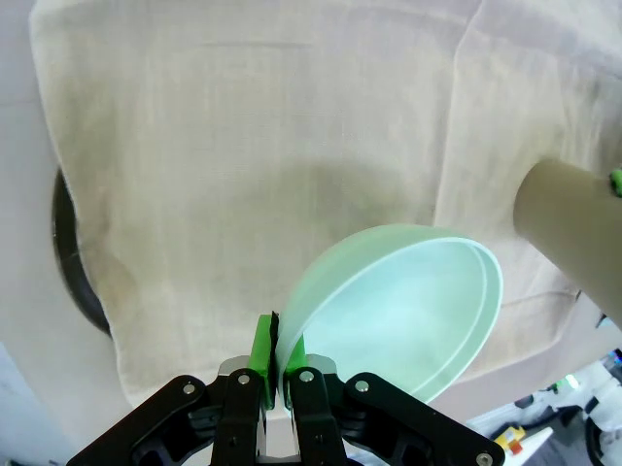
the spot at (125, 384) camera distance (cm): 20.3
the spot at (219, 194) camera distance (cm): 17.7
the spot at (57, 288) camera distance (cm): 18.4
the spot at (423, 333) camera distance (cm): 17.5
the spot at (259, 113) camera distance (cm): 16.2
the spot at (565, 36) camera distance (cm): 16.2
